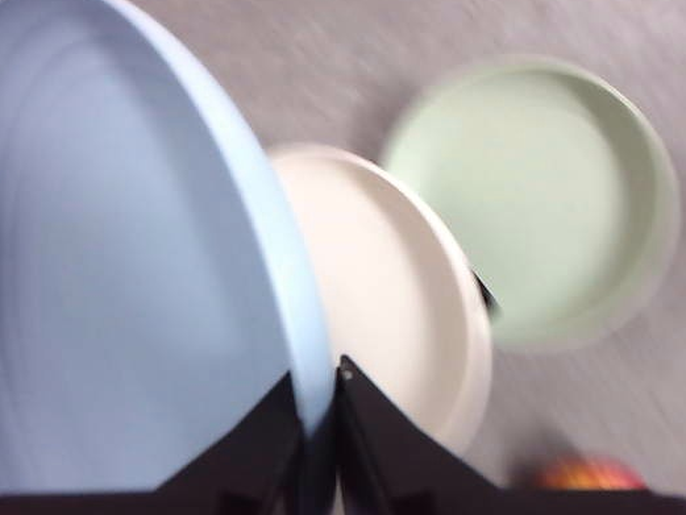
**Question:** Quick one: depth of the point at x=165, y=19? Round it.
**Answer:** 54 cm

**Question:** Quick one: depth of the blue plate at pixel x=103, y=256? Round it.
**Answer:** 18 cm

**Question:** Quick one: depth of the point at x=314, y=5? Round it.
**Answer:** 59 cm

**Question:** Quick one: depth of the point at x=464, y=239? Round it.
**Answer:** 44 cm

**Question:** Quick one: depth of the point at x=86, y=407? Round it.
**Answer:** 20 cm

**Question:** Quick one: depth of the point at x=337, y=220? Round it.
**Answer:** 33 cm

